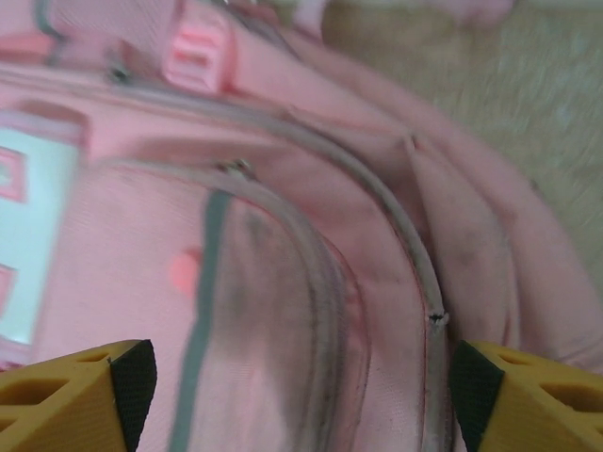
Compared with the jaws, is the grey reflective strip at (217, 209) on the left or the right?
Left

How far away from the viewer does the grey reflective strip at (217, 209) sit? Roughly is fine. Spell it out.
Fourteen centimetres

